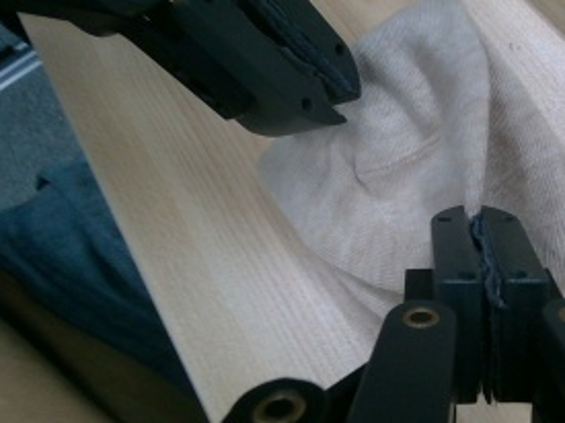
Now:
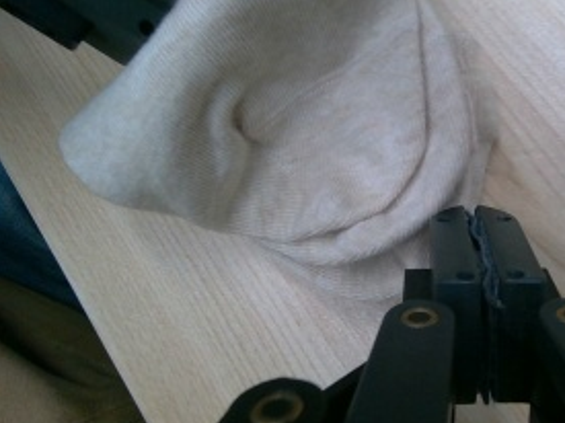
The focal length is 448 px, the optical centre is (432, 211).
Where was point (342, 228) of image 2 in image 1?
hidden
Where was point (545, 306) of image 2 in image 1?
on the gripper
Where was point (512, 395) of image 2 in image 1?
on the gripper
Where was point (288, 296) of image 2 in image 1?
hidden
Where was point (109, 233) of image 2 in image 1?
[228, 321]
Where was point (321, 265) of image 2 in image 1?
hidden
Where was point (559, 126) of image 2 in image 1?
out of view
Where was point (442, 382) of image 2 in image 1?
on the gripper
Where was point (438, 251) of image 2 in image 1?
on the gripper
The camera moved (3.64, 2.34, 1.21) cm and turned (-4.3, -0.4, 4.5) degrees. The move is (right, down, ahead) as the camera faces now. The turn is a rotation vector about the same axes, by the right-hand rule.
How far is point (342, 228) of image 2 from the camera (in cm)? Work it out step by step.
Match in image 1: hidden, so can't triangulate
Depth ≈ 9.8 cm
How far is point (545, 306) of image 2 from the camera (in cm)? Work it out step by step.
Match in image 1: it moves with the camera, so can't triangulate
Depth ≈ 6.1 cm
